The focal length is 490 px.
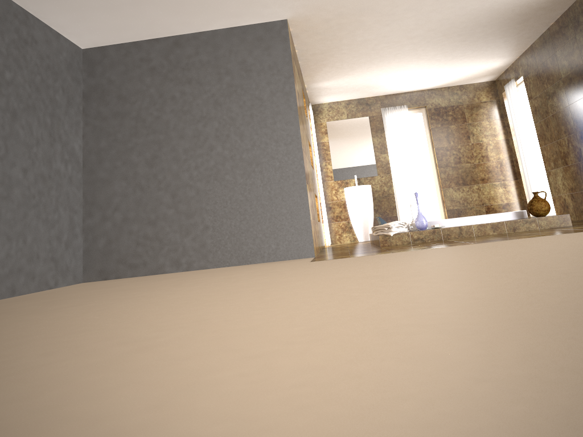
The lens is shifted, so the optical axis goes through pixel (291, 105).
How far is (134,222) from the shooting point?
4988 millimetres

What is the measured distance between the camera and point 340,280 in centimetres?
228

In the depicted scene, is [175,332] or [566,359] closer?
[566,359]

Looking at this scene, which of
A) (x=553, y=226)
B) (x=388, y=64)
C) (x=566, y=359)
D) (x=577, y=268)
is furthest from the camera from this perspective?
(x=388, y=64)

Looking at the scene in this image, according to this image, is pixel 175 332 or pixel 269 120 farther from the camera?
pixel 269 120

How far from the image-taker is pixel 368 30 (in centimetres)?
592

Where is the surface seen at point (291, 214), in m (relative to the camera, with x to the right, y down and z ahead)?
(0.00, 1.07, 4.85)

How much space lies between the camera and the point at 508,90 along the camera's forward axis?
8109mm

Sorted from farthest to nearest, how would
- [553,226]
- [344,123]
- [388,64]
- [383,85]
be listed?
[344,123] > [383,85] > [388,64] > [553,226]

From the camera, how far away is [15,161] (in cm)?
411

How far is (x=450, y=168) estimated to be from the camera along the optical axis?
851 centimetres

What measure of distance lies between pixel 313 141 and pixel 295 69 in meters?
3.26

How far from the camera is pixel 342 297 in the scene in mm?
1694

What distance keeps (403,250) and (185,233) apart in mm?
2134

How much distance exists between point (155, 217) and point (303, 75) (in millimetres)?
3240

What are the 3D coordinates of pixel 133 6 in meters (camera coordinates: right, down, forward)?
(-1.51, -0.95, 4.71)

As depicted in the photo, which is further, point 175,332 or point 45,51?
point 45,51

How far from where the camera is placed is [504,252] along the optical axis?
2782 mm

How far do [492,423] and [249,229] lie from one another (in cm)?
444

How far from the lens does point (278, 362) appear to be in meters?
0.92

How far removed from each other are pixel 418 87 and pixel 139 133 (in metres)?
5.22

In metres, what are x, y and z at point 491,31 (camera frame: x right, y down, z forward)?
(2.60, -0.96, 6.42)

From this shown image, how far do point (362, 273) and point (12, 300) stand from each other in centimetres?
263
